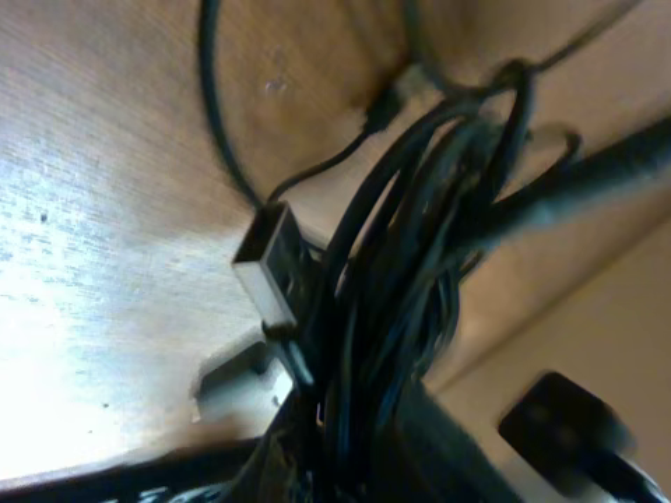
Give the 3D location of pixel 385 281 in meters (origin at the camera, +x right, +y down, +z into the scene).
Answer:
(0.010, 0.006, 0.095)

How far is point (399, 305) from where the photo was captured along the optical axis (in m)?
0.095

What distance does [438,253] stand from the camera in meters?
0.097

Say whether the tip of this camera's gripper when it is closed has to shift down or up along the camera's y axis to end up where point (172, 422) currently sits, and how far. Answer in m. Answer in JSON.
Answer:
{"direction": "down", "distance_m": 0.090}

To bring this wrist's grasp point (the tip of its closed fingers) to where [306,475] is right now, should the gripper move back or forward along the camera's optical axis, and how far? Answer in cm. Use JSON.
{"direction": "back", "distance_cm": 3.2}

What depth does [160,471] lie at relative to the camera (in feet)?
1.226

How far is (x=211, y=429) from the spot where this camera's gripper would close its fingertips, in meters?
0.325

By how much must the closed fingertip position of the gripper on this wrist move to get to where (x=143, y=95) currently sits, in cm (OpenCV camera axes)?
(-5.8, -8.0, 4.0)

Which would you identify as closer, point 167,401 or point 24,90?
point 24,90

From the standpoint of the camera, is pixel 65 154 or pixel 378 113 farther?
pixel 378 113

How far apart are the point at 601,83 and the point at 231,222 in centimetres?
24.0

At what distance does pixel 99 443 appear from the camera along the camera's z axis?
0.966ft

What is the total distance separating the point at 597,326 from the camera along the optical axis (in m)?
0.813

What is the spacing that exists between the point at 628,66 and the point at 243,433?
1.398 feet

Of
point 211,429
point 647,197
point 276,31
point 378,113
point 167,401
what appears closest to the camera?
point 276,31

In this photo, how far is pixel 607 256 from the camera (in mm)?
733

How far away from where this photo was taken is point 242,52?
14.0 cm

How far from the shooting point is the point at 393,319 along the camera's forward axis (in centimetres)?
9.4

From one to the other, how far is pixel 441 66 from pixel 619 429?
0.177 m

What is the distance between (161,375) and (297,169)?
0.510ft

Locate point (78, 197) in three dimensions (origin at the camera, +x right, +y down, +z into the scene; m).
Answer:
(-0.084, -0.018, 0.150)

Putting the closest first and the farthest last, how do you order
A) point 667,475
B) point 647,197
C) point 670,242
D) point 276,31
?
point 276,31
point 647,197
point 667,475
point 670,242

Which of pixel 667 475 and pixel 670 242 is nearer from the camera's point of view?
pixel 667 475

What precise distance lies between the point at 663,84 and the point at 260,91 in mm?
322

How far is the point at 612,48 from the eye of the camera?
250 millimetres

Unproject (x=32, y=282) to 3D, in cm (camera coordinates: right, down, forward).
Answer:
(-11.0, 1.1, 16.6)

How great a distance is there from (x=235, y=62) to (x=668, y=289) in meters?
0.888
